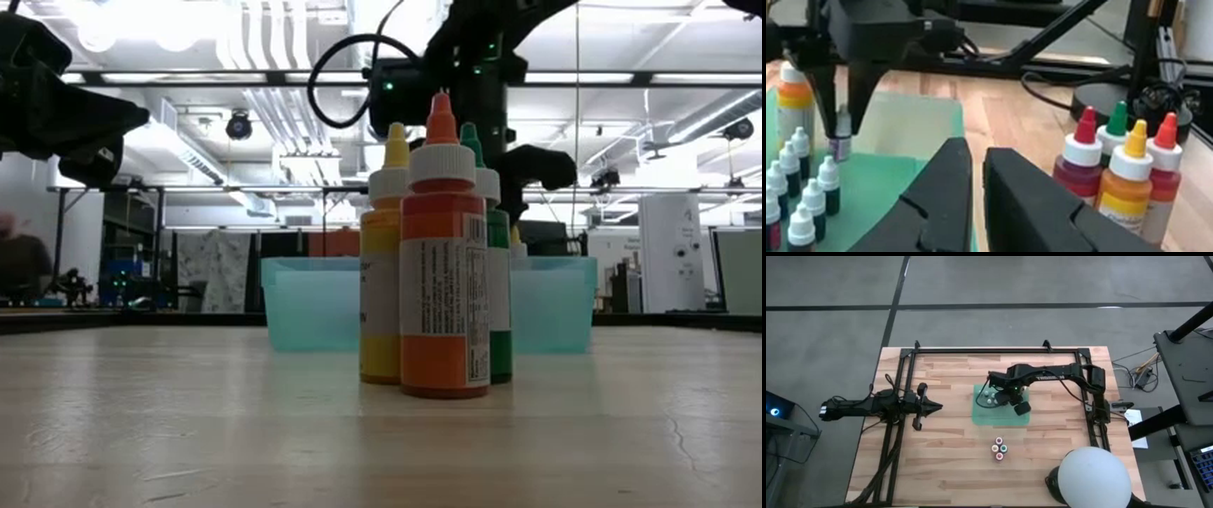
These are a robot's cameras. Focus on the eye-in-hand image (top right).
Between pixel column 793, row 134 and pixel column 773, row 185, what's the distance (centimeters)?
It comes to 9.1cm.
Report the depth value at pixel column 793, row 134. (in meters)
That's 0.484m.
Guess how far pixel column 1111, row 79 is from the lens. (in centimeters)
Pixel column 1111, row 79 sits about 100.5cm away.
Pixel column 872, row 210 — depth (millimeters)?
Roughly 488mm from the viewpoint.
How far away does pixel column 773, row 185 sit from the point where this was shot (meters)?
Maybe 0.405m.
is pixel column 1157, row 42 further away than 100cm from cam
No
